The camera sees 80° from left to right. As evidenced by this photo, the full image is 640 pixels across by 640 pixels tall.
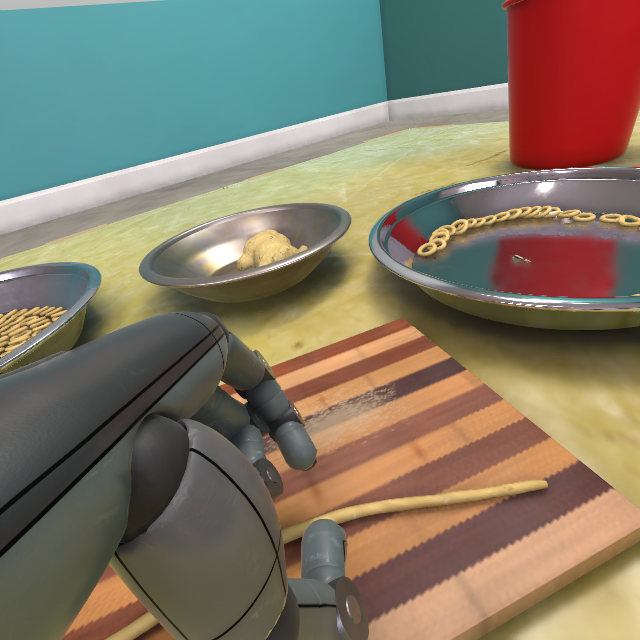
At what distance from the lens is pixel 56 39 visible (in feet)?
4.099

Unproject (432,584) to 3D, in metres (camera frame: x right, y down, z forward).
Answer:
(0.051, 0.121, 0.174)

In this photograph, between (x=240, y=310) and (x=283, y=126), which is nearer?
(x=240, y=310)

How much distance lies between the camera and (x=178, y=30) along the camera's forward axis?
144.5cm

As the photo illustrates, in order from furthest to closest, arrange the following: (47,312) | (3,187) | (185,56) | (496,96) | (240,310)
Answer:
(496,96), (185,56), (3,187), (47,312), (240,310)

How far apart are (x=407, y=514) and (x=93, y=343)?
0.587 ft

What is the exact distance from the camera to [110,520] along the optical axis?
0.065 meters

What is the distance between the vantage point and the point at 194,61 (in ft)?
4.951

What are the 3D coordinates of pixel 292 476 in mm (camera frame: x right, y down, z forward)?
(-17, 97, 237)

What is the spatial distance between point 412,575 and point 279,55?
2021mm

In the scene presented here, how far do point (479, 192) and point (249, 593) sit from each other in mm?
623

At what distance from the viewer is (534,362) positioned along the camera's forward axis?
1.003 feet

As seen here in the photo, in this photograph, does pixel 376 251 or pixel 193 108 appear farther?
pixel 193 108

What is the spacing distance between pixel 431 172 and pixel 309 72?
125.6 cm

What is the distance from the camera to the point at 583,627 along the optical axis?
164mm

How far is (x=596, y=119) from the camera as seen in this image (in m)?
0.670

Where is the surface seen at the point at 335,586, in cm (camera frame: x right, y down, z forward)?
(0.5, 9.0, 12.8)

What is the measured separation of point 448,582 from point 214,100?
183.6 cm

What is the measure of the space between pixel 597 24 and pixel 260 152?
1.415 metres

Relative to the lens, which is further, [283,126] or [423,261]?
[283,126]

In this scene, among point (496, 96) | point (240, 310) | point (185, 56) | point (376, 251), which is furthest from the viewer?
point (496, 96)

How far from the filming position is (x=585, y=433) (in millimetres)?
243

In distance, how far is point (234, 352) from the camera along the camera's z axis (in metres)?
0.155
